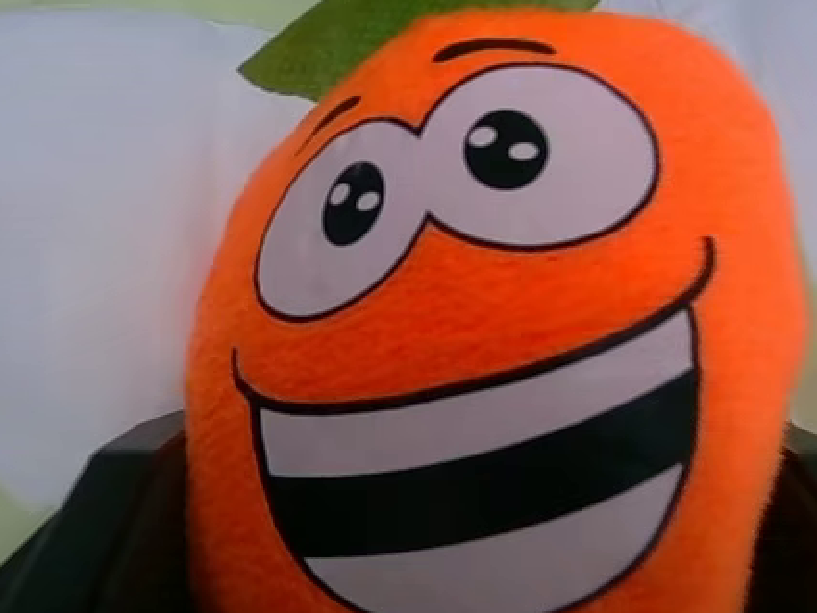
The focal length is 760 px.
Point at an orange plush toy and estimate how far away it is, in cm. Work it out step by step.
Location: (502, 327)
Edges: (191, 414), (785, 414)
Size in pixels = 785 - 191 = 594 px
Physical size ≈ 5.7 cm
Distance from the camera = focal length * physical size / size in pixels = 760 * 5.7 / 594 = 7.3 cm
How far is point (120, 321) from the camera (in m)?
0.099
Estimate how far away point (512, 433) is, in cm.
6.3
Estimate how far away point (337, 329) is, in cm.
7.5
